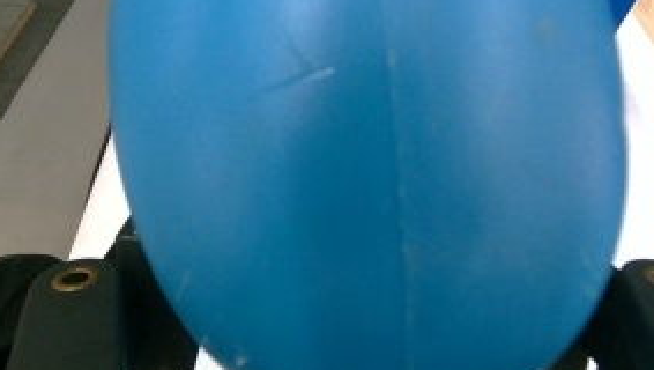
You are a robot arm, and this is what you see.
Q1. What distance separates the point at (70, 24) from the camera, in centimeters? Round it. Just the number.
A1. 150

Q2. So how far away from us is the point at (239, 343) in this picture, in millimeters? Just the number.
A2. 59

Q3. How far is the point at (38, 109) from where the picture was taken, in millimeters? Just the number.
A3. 1289

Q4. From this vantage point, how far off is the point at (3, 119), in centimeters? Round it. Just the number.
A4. 126

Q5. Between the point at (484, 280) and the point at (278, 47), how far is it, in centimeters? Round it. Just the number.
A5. 3

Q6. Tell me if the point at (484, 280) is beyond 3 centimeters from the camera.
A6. Yes.

